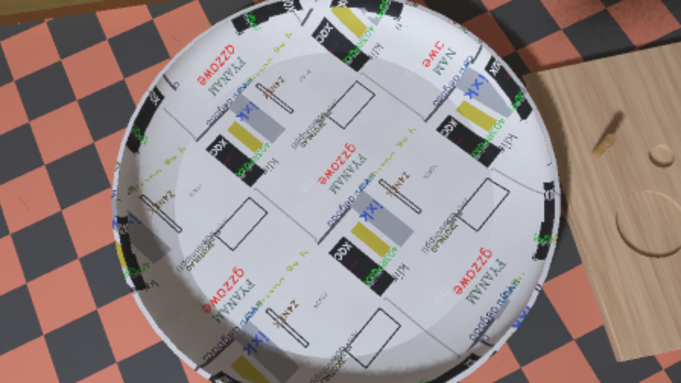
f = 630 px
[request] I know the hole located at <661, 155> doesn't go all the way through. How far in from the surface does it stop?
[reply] approx. 0.5 cm
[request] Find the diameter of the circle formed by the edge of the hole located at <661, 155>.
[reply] approx. 1.5 cm
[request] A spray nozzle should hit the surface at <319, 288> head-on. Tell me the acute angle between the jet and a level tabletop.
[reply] approx. 90°
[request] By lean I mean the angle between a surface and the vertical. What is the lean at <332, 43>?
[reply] approx. 69°
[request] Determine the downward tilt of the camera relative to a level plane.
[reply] approx. 72°
